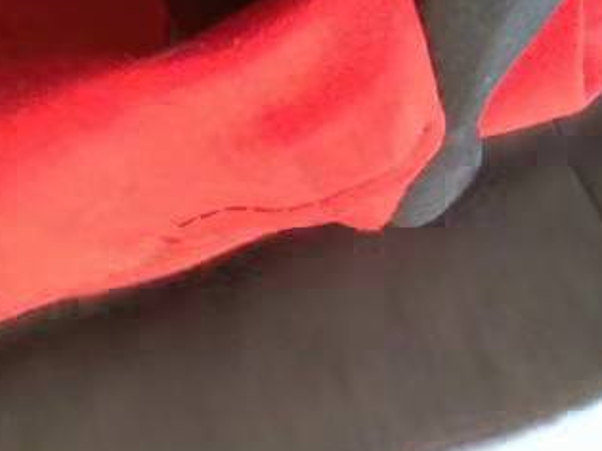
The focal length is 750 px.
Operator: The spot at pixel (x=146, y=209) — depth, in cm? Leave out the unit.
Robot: 6.6
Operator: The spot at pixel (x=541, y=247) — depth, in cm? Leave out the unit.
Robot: 60.5
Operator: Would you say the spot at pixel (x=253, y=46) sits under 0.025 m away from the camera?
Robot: no
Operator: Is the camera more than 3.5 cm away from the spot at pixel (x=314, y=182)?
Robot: yes
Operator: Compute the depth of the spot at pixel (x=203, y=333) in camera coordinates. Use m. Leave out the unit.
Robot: 0.575
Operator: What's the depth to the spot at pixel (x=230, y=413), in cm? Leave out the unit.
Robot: 56.3
